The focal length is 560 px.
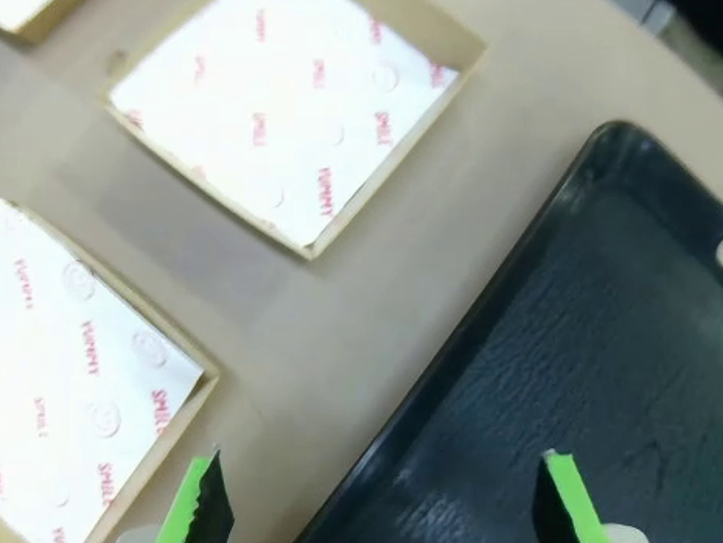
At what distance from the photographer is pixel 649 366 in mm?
266

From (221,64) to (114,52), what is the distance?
0.209 feet

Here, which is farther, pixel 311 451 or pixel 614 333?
pixel 614 333

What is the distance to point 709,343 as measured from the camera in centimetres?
27.4

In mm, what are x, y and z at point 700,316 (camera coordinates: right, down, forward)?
(190, 22, 277)

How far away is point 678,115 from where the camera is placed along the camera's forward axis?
1.025 ft

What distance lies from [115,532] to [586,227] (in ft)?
0.914

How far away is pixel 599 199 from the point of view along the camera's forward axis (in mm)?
284

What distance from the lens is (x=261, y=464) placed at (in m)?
0.240

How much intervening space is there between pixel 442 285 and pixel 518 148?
0.089 m

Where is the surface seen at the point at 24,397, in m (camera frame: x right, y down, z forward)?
(-0.162, 0.057, 0.231)

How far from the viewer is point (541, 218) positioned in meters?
0.253

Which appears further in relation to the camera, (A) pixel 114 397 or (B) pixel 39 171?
(B) pixel 39 171

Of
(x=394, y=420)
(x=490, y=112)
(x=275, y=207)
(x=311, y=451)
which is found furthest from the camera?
(x=490, y=112)

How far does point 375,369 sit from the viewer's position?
0.836 feet

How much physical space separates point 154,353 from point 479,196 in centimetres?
17.4

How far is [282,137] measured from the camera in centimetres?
27.5

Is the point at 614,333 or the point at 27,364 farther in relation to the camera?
the point at 614,333

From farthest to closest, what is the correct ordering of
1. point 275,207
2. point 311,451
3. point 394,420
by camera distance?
point 275,207
point 311,451
point 394,420

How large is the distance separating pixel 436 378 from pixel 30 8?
0.318 m

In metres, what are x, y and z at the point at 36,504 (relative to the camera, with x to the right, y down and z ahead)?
(-0.156, 0.108, 0.221)

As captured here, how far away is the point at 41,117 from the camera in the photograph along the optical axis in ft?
0.867
